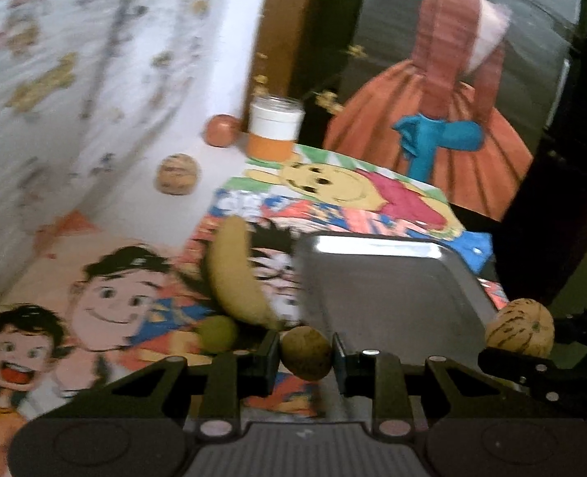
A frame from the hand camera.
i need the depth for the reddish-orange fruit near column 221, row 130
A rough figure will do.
50 cm

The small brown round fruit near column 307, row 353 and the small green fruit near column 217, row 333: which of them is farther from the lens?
the small green fruit

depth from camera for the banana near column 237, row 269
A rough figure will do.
22 cm

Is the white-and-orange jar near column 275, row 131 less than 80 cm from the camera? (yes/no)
yes

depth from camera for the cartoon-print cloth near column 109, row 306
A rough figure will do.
20 cm

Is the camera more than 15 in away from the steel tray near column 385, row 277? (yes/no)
no

